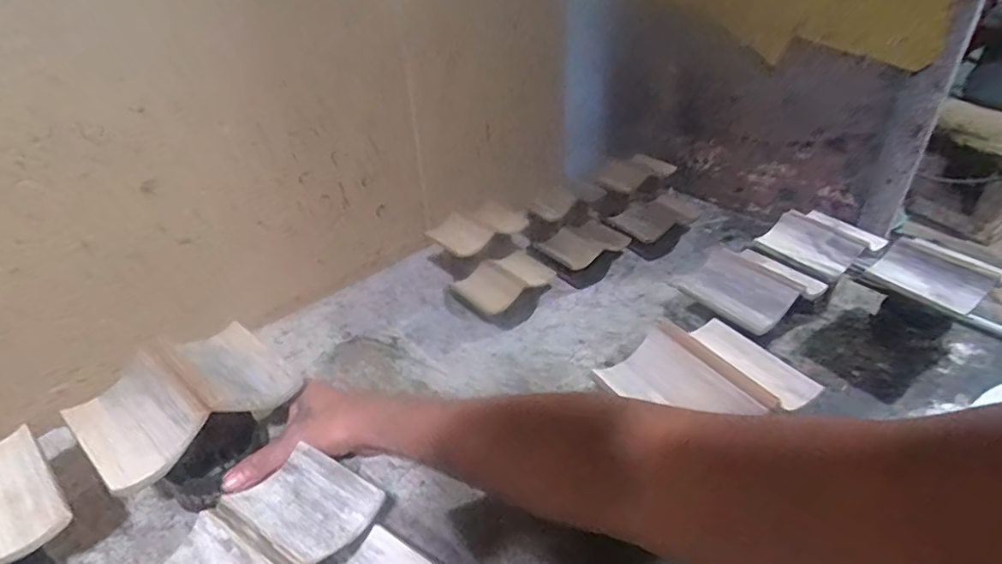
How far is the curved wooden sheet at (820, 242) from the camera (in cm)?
66.2
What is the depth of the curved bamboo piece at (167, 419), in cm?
45.4
